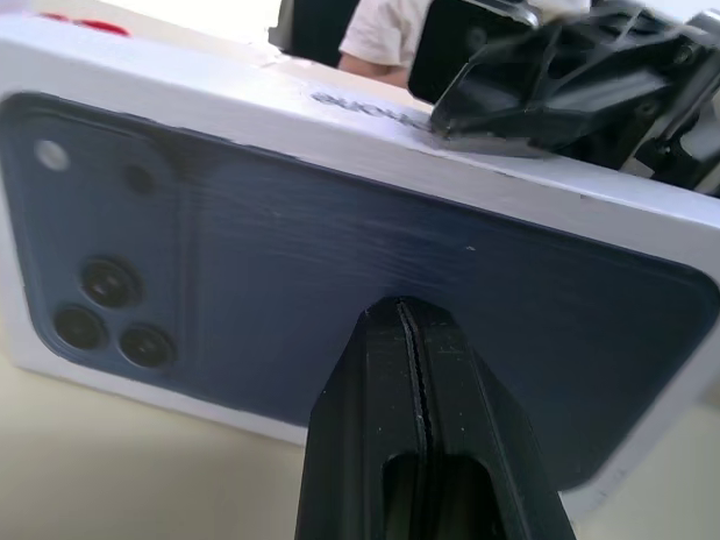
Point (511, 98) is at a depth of 9.4 centimeters.
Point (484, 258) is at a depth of 9.3 centimeters.
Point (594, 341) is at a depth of 10.0 centimeters.
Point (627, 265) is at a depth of 9.2 centimeters.
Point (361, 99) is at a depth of 10.3 centimeters.
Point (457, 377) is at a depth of 6.6 centimeters.
